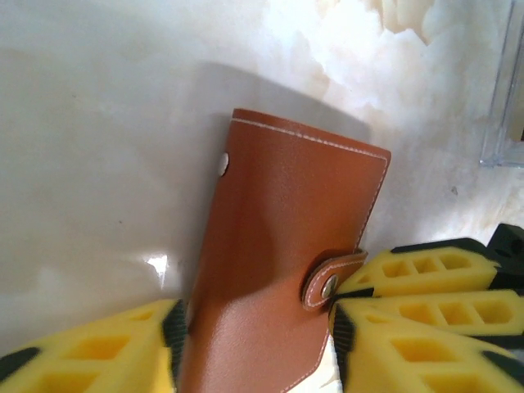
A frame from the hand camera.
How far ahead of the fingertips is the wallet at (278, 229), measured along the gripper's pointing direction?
1.1 centimetres
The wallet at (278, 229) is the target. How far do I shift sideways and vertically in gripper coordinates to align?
right: 0.6 centimetres; up: 2.3 centimetres
